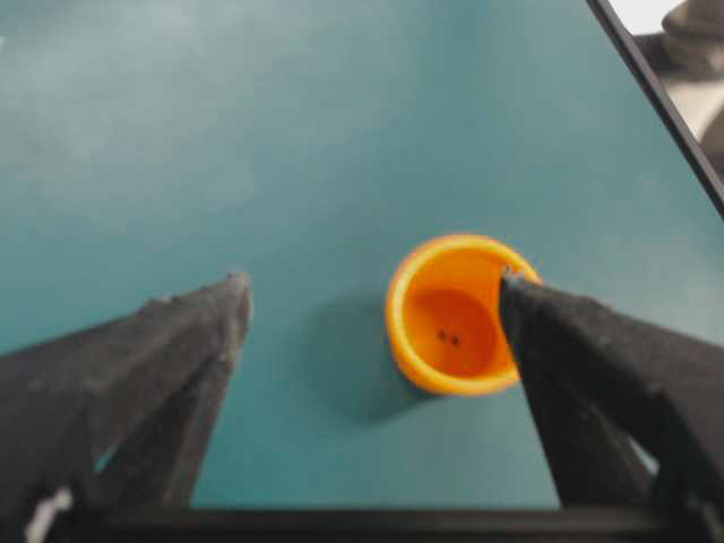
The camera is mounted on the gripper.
Input: Do you have the cup in sight? (yes/no)
Output: yes
